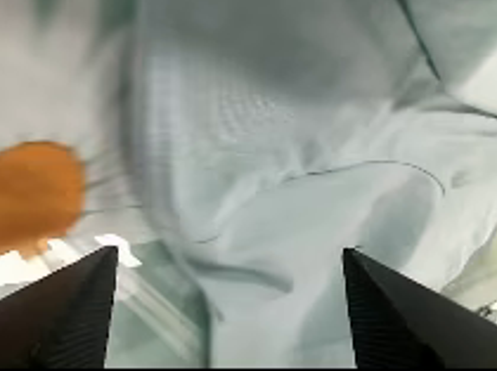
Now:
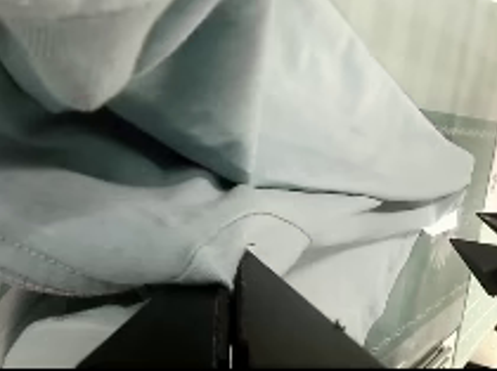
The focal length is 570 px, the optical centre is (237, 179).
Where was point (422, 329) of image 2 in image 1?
[483, 280]
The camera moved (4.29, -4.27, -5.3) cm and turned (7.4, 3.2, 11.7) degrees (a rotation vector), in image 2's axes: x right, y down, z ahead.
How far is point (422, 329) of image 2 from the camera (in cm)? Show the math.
In image 1: (483, 280)
Lens distortion: small
Without the rotation = (483, 280) rotated by (-7.4, -3.2, -11.7) degrees = (475, 305)
Parallax in x = 475 − 422 = 53 px
Pixels from centre = 475 − 237 = 238 px
Depth = (focal length × move right − pixels from centre × move ahead) / parallax = (570 × 4.29 − 238 × (-5.3)) / 53 = (2445.3 − (-1261.4)) / 53 = 3706.7 / 53 = 69.9 cm
